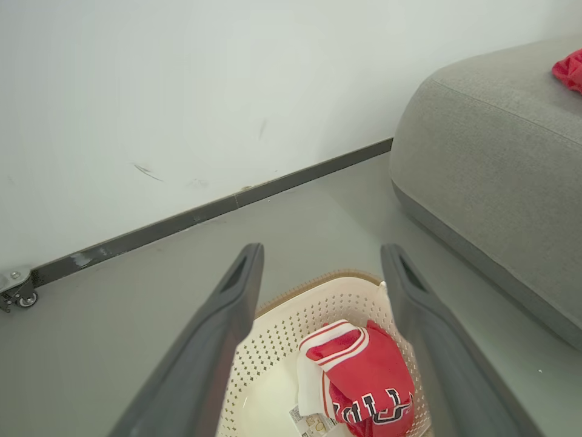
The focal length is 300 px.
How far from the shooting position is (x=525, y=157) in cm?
37.1

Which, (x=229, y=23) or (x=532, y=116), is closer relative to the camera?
(x=532, y=116)

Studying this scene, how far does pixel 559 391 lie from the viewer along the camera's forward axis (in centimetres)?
41.7

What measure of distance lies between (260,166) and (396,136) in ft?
1.122

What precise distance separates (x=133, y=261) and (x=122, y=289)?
7.3cm

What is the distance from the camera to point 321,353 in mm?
411

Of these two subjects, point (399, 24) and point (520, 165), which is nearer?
point (520, 165)

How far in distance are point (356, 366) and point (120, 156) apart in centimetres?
56.5

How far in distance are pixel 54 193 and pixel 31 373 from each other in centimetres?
32.0

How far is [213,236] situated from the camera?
2.425ft

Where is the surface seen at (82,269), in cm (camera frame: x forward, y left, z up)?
(70.6, 45.9, -11.4)

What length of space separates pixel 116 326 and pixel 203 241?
23.6 cm

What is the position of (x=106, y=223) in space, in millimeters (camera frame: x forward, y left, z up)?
(679, 393, -11)

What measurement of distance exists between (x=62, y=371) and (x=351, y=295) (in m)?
0.517

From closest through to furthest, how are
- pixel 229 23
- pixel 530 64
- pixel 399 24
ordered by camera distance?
pixel 530 64, pixel 229 23, pixel 399 24

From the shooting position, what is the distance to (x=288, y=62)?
0.629 m

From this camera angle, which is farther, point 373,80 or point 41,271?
point 373,80

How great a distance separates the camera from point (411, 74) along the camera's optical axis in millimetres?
792

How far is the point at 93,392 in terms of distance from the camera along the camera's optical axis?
0.517 meters

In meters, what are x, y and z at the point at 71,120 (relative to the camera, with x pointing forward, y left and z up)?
(0.535, 0.373, 0.167)

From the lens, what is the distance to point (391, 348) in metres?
0.407

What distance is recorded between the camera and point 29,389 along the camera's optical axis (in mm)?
531

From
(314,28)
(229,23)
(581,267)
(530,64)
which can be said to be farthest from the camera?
(314,28)
